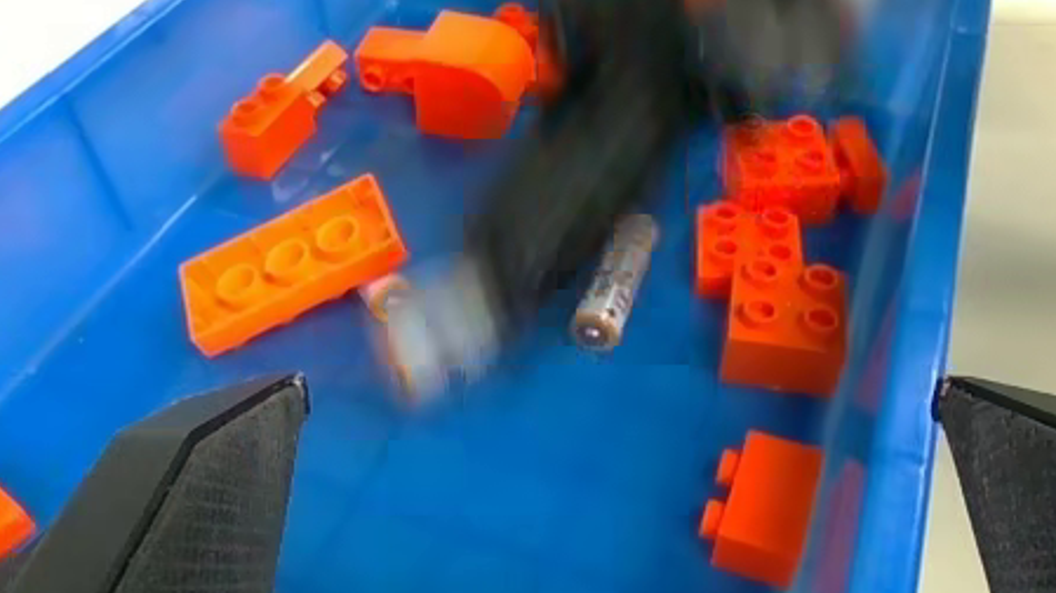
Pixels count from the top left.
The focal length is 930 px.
Question: Looking at the front of a transparency of this image, is the battery at (x=603, y=314) on the left or right of the orange block at (x=337, y=243)?
Answer: right

Question: From the camera's view, is it untrue that the orange block at (x=337, y=243) is not to the right of the battery at (x=603, y=314)?
Answer: no

